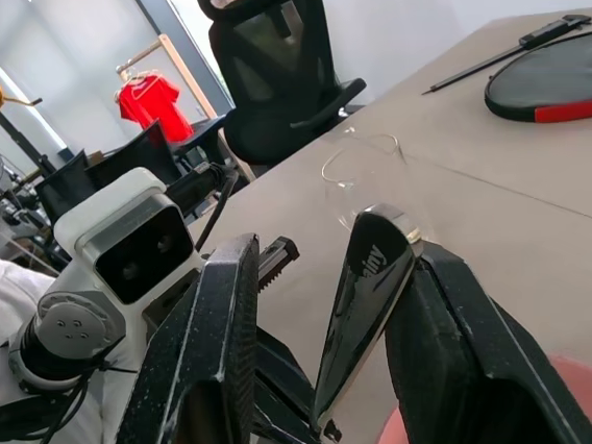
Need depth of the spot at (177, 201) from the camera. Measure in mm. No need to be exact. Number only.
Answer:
226
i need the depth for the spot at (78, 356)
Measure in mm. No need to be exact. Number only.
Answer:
284
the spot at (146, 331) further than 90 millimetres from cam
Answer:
Yes.
